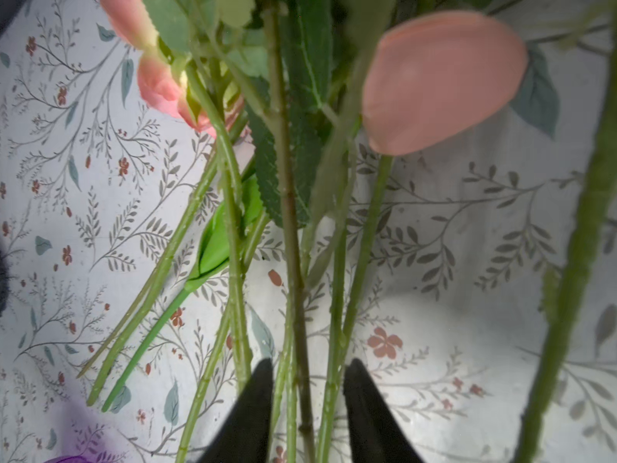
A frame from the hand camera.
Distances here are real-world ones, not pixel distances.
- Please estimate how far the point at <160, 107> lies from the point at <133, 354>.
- In the real scene, the point at <160, 107> and the point at <133, 354> are separated by 7 inches, point to point.
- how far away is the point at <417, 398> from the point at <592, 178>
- distance from the point at <592, 178> to the point at <417, 398> is roughly 4 inches
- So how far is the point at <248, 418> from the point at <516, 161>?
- Measured point to point, the point at <248, 418> and the point at <516, 161> are 5 inches apart.
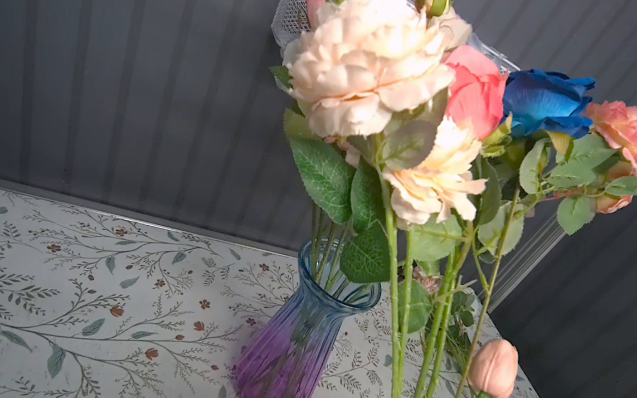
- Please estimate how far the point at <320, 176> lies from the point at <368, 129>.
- In the real scene, the point at <320, 176> and the point at <368, 129> are separated by 2 inches, point to point.
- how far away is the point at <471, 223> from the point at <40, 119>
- distance from the point at <40, 119> to the point at <471, 223> is roughly 24 inches
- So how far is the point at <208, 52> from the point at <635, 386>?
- Measured point to point, the point at <208, 52> and the point at <635, 386> are 37 inches apart.
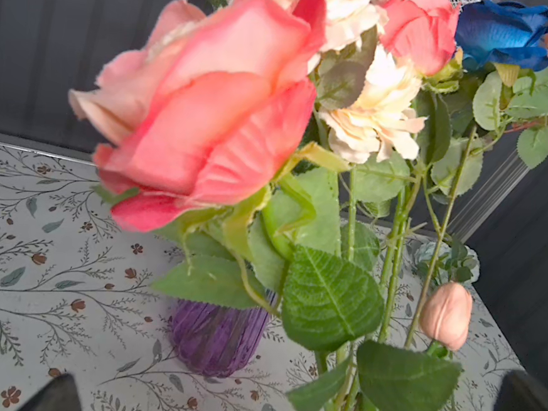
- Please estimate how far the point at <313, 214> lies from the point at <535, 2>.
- In the real scene, the point at <313, 214> and the point at <535, 2> are separated by 30 inches, point to point.
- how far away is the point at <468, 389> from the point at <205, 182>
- distance from the point at <205, 182> to the point at <468, 389> is roughly 29 inches
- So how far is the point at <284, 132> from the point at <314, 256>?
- Measured point to point, the point at <284, 132> and the point at <314, 256> are 2 inches apart.
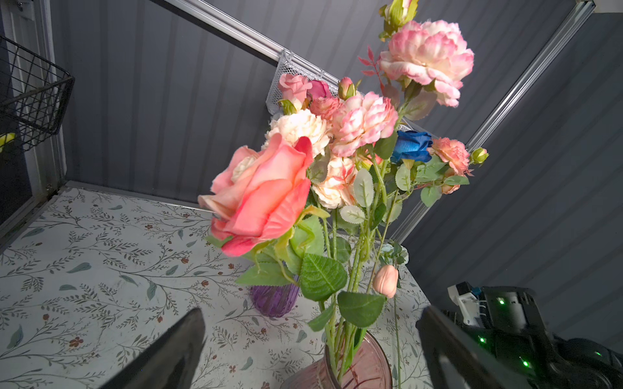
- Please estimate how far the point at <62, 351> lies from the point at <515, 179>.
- In the real scene, the point at <62, 351> and the point at <515, 179> are separated by 45 inches, point to point.
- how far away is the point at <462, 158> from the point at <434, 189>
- distance from the point at <434, 189> to the point at <462, 158> is roughly 3 inches
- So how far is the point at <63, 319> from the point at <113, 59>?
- Measured point to point, the point at <63, 319> and the point at <113, 59> are 18 inches apart.
